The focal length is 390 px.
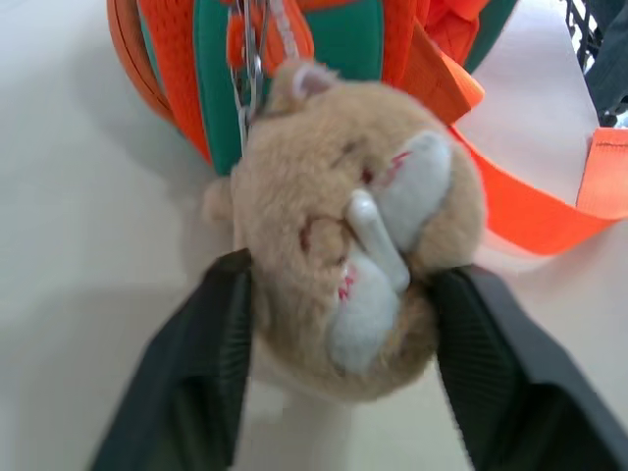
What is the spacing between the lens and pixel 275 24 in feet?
0.33

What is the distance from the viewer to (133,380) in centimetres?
6.3

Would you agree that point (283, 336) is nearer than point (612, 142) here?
Yes

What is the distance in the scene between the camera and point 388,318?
0.08 meters

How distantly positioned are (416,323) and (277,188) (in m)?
0.04

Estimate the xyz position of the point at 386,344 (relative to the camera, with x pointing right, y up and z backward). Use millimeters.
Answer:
(15, -23, -82)

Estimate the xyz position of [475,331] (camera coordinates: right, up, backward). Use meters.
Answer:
(0.029, -0.017, -0.070)

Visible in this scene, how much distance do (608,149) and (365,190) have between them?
242 mm

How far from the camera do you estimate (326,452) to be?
106mm

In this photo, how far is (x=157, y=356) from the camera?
65 millimetres

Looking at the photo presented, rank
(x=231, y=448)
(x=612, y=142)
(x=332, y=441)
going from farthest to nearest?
(x=612, y=142) → (x=332, y=441) → (x=231, y=448)

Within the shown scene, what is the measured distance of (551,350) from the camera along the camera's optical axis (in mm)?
64

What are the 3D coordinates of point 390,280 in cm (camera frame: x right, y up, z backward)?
(1.6, -0.9, -8.2)

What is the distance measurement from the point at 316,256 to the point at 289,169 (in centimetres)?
2.0

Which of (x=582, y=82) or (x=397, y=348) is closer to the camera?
(x=397, y=348)

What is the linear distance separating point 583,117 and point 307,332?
0.29 m

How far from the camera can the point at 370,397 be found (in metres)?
0.09

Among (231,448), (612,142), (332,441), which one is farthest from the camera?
(612,142)

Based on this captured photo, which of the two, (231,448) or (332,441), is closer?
(231,448)

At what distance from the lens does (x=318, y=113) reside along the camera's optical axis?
3.52 inches

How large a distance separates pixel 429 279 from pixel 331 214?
2.7cm

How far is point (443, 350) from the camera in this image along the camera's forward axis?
85 millimetres

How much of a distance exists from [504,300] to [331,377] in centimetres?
3.9
